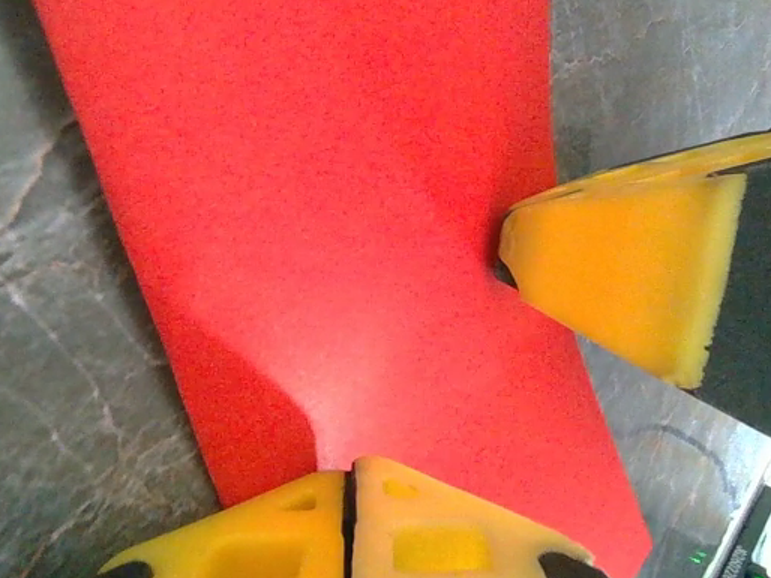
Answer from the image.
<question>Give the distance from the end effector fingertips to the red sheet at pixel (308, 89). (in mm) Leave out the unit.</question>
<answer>61</answer>
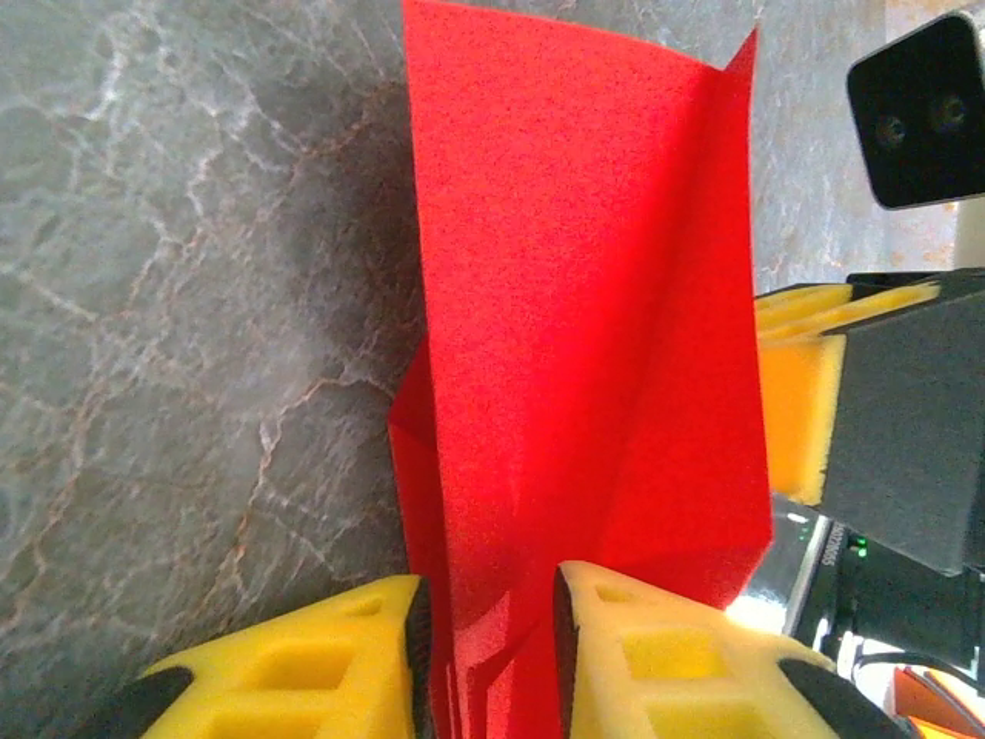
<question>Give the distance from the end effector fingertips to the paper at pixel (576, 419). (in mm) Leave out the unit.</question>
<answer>34</answer>
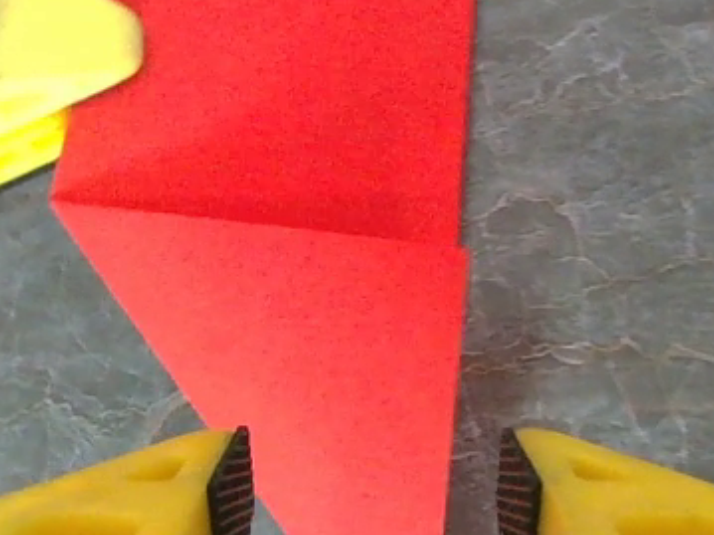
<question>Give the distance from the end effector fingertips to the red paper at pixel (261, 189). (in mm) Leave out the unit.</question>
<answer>95</answer>
